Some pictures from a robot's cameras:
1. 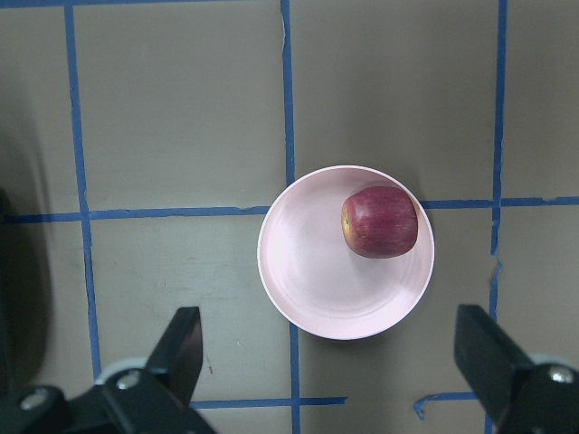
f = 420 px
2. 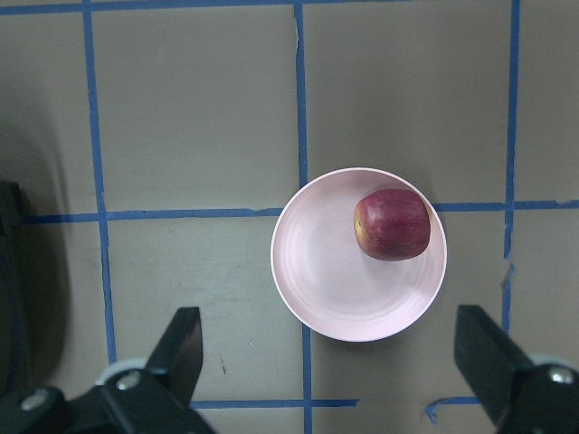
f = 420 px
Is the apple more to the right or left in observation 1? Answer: Right.
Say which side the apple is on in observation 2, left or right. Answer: Right.
